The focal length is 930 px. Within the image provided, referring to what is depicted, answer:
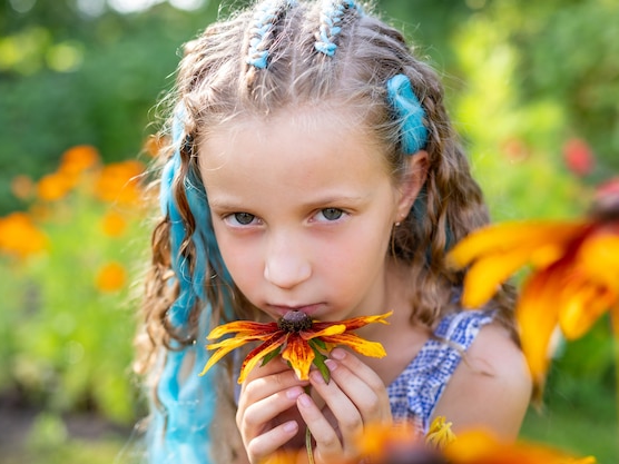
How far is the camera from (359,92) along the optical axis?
5.57 ft

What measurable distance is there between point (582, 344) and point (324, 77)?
110 inches

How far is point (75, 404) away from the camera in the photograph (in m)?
3.90

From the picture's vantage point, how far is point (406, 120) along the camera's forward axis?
5.87ft

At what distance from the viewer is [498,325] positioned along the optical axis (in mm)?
2077

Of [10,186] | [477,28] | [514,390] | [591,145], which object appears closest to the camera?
[514,390]

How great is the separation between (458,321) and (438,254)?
158 millimetres

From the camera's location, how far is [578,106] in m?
6.43

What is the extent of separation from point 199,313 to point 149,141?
43 cm

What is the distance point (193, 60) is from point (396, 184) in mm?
484

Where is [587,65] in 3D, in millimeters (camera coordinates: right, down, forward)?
(1821, -1095, 6125)

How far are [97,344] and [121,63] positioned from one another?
5808 mm

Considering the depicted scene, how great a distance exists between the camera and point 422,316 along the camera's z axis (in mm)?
2018

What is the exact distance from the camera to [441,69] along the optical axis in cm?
228

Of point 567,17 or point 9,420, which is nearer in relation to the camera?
point 9,420

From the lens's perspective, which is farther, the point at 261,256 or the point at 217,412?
the point at 217,412

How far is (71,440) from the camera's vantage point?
3691mm

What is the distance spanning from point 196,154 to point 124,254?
2.20 meters

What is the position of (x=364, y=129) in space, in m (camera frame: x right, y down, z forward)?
(0.10, -0.18, 1.65)

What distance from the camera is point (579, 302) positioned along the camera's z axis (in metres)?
0.75

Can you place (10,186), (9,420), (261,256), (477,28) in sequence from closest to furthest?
(261,256), (9,420), (477,28), (10,186)

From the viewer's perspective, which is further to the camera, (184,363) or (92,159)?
(92,159)

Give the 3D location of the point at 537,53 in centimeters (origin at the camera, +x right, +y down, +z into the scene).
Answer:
(160, -125, 658)
